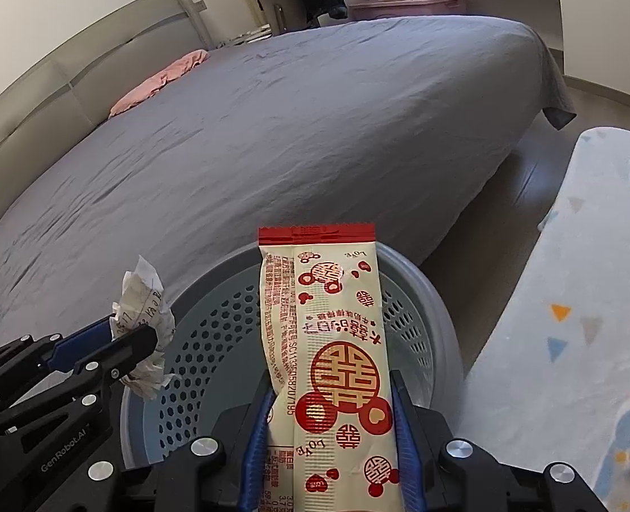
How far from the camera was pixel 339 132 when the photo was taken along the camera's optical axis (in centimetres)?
43.1

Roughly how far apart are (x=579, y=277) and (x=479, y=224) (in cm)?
77.6

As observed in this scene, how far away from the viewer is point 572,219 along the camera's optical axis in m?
0.24

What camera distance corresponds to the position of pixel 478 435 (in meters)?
0.16

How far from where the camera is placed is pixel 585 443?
0.433ft

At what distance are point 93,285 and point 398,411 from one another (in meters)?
0.41

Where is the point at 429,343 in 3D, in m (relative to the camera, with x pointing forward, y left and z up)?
(0.199, -0.070, -0.052)

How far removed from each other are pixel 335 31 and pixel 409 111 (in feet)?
2.69

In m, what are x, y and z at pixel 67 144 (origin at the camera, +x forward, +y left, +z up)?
(1.603, 1.456, 0.711)

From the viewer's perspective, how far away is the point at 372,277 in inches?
4.90

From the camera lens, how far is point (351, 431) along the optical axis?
3.44 inches

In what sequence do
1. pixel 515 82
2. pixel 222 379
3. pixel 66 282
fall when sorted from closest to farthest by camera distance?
pixel 222 379 < pixel 66 282 < pixel 515 82

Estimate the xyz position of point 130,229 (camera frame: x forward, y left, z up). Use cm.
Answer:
(42.2, 24.7, 4.2)

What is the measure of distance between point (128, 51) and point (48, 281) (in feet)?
6.27

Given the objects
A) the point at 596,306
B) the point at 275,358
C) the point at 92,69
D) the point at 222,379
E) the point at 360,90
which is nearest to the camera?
the point at 275,358

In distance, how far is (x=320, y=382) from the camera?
9.7 centimetres

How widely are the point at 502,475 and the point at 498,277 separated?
0.84 meters

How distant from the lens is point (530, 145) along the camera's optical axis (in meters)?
1.10

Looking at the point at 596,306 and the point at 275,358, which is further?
the point at 596,306

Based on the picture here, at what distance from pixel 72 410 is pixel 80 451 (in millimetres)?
17

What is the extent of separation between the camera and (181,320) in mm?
308

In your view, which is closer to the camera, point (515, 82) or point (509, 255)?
point (515, 82)

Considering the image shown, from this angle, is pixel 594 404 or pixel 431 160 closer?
pixel 594 404
